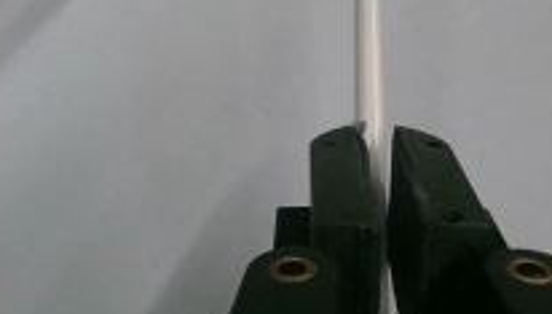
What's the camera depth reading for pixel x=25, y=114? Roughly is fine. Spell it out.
Seven inches.
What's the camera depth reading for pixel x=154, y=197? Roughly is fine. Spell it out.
Six inches.
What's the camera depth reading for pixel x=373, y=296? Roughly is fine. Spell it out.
Three inches.
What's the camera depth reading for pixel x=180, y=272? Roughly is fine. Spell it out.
Six inches.
